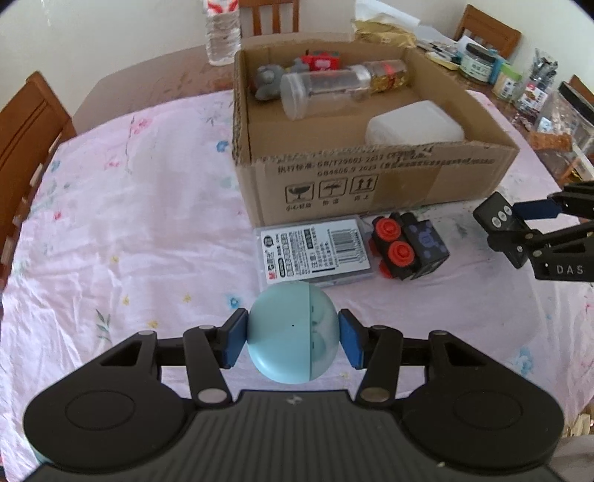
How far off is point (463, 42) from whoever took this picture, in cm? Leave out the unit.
87.4
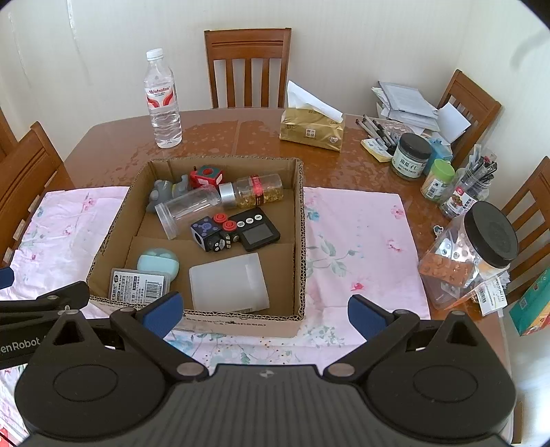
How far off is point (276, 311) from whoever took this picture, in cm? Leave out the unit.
29.5
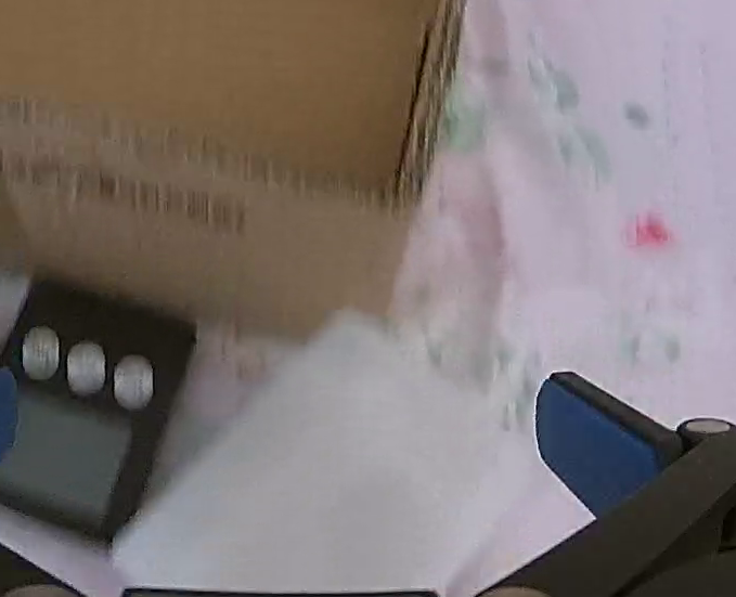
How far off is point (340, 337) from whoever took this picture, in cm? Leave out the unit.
19.1
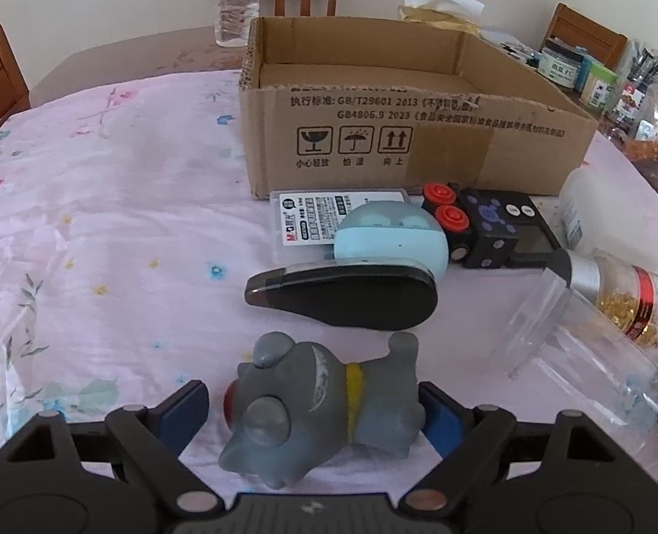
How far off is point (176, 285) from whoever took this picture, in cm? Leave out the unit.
18.9
